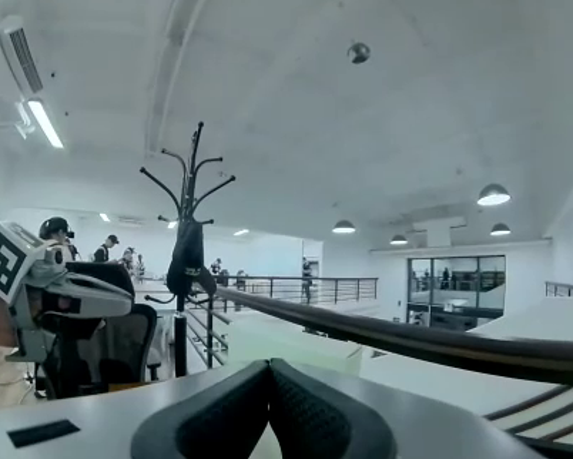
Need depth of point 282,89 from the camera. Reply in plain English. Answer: Approximately 2.78 metres.
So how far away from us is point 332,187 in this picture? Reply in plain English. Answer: 5.42 metres from the camera.
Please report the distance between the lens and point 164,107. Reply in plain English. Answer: About 2.67 metres.
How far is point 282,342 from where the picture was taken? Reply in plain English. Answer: Estimated at 0.30 metres.
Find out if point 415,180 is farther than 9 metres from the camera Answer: No.
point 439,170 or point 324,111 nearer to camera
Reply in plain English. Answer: Point 324,111, I think.
